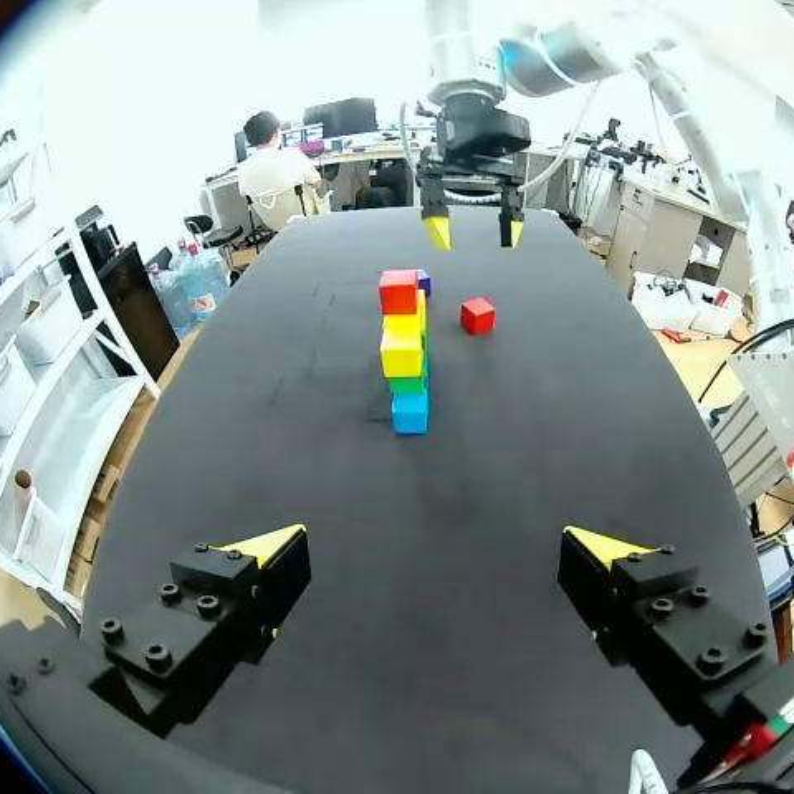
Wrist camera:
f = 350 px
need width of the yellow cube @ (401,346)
3.3 centimeters.
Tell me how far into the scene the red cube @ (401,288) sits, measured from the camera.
28.0 centimeters.
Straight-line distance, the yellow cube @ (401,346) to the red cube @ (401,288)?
5.2 centimeters.
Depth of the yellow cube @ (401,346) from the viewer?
27.3 centimeters.
